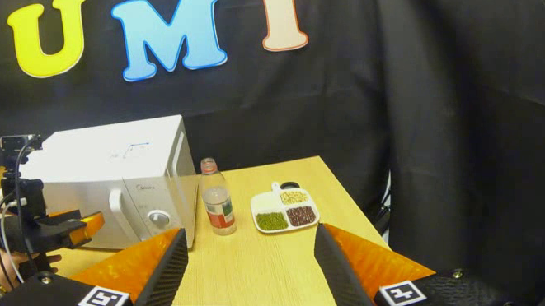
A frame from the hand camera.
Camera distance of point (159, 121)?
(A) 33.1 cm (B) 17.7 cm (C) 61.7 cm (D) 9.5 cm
(C) 61.7 cm
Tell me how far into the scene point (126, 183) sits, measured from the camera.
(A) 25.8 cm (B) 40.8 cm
(B) 40.8 cm
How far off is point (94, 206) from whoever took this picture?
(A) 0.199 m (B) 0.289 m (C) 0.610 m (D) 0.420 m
(D) 0.420 m
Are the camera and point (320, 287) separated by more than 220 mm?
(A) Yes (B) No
(A) Yes
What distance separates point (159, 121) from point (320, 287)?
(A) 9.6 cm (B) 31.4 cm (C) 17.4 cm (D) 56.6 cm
(D) 56.6 cm
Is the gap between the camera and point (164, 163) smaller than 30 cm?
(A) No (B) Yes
(A) No
